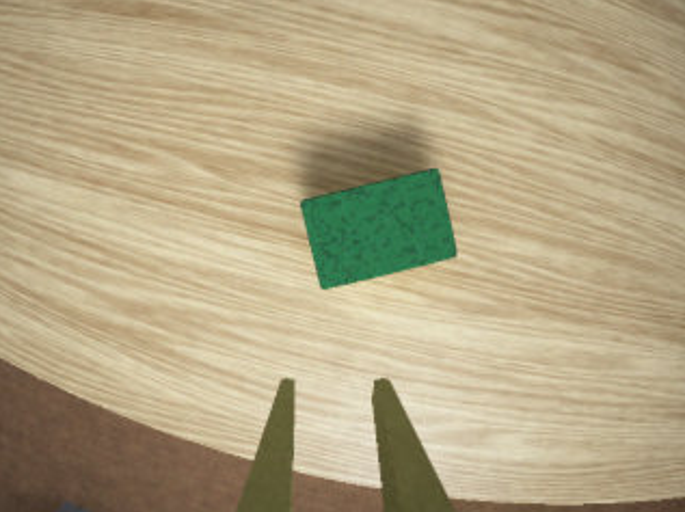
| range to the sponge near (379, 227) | 11.5 inches |
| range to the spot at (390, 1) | 12.1 inches |
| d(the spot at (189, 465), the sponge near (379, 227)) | 55.2 inches |
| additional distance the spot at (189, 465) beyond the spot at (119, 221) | 41.0 inches |
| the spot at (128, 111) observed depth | 12.5 inches |
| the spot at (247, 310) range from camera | 13.4 inches |
